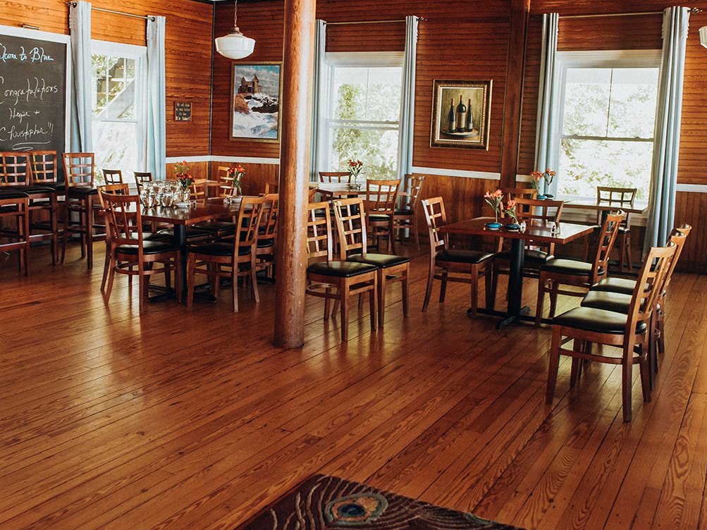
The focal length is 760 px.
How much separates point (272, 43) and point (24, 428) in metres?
8.18

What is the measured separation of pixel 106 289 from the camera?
637 cm

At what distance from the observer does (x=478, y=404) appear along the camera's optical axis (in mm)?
4390

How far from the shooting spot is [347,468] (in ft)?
11.4

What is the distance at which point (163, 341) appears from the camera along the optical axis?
17.4 ft

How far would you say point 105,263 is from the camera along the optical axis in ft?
23.8

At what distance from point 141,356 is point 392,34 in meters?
6.58

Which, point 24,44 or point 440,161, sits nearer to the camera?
point 24,44

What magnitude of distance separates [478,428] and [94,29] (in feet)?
24.9

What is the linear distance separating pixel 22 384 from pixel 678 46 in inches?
294

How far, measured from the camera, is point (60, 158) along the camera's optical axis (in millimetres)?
9084

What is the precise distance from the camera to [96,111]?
966 centimetres

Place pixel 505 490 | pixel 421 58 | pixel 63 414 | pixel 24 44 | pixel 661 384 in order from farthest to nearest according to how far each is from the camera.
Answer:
pixel 421 58 → pixel 24 44 → pixel 661 384 → pixel 63 414 → pixel 505 490

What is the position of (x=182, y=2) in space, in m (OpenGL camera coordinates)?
(-2.45, 3.76, -10.57)

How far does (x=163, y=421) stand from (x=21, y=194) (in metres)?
4.36

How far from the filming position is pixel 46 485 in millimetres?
3199

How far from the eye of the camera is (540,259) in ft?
21.6

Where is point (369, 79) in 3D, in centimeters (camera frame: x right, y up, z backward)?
(22, 259, -1046)

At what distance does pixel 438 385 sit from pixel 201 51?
316 inches

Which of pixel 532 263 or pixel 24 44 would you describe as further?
pixel 24 44

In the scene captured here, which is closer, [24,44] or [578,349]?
[578,349]

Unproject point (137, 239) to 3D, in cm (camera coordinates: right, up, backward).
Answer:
(-179, 21, -618)

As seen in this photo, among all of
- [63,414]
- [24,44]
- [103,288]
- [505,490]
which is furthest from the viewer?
[24,44]
